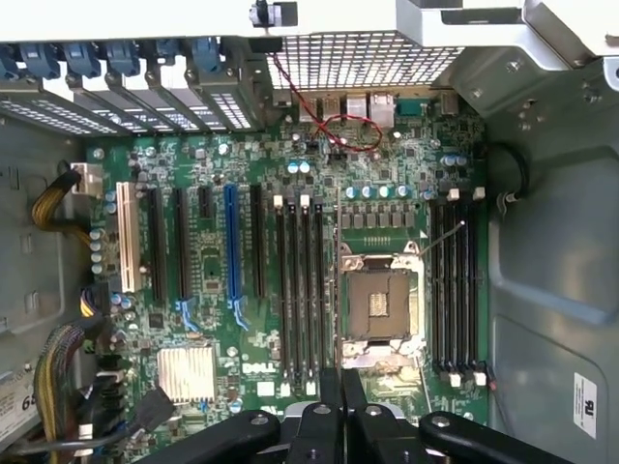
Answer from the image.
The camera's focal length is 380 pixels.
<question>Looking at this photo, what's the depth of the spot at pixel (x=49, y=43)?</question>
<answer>Approximately 0.183 m</answer>
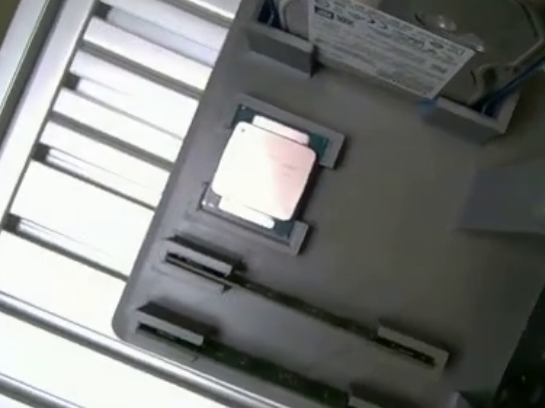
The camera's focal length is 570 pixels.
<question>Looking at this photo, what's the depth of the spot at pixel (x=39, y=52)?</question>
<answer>Approximately 0.317 m</answer>
